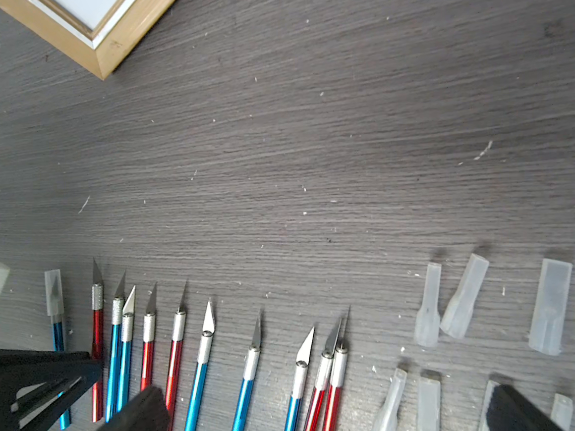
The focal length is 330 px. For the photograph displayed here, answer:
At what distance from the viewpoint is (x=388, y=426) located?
0.609 feet

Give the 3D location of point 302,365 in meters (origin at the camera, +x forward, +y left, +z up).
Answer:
(0.218, -0.011, -0.091)

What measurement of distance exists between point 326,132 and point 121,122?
208mm

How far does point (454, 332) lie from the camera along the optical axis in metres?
0.162

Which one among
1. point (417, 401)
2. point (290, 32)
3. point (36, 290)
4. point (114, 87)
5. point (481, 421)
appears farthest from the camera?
point (36, 290)

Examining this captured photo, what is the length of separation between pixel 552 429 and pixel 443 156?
0.134m

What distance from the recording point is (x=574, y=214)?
0.464 feet

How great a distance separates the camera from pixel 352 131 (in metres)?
0.203

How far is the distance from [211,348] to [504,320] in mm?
207

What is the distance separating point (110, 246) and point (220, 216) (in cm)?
13.6

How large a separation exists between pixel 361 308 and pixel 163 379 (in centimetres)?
18.9

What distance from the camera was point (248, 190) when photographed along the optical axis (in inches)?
9.75

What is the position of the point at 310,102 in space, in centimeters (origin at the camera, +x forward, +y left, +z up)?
(21.9, -1.6, 6.9)

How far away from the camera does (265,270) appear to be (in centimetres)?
24.1

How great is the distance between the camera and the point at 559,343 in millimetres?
140

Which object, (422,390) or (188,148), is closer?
(422,390)

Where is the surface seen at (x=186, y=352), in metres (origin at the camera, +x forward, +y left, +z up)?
(0.284, 0.079, -0.103)

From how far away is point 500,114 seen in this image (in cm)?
15.8

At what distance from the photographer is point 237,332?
25.5cm

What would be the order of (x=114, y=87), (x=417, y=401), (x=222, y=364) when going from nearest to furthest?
1. (x=417, y=401)
2. (x=222, y=364)
3. (x=114, y=87)

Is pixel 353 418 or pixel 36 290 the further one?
pixel 36 290

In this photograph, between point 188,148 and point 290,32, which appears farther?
point 188,148

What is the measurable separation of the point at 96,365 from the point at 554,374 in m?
0.345
